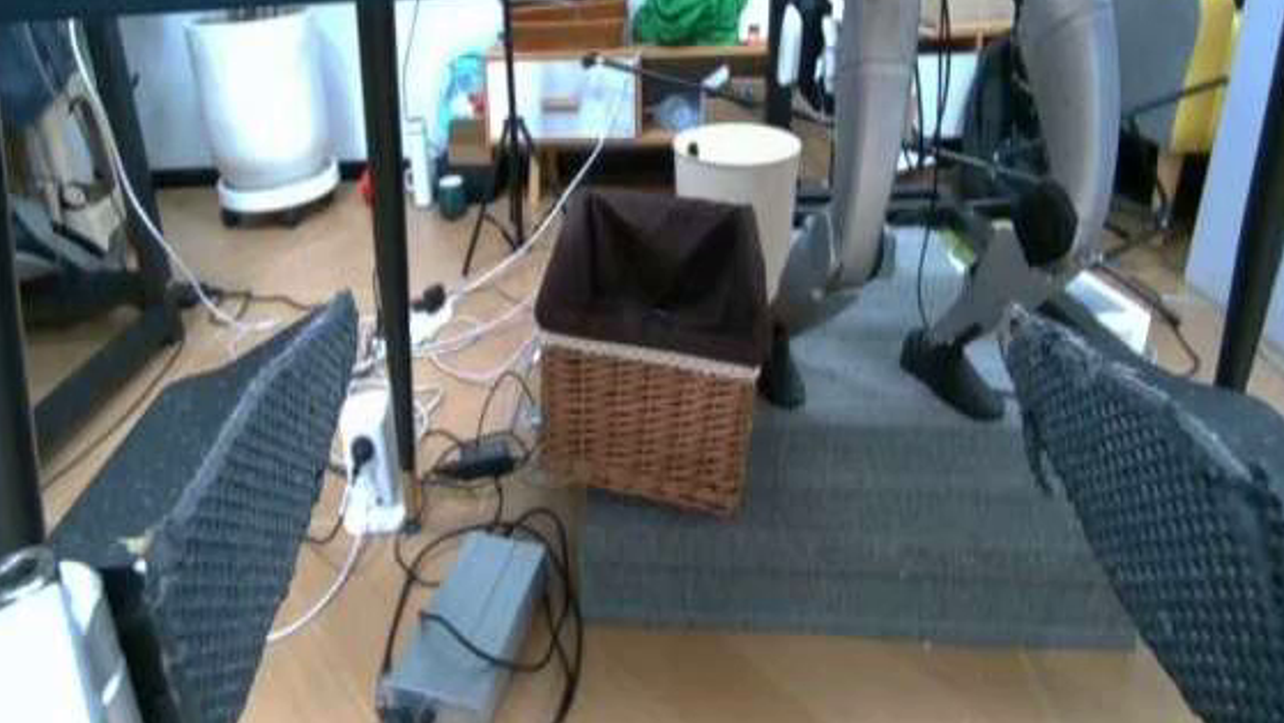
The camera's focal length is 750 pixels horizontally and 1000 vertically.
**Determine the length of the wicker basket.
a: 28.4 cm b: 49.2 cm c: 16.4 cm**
a

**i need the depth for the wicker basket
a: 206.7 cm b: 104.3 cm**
b

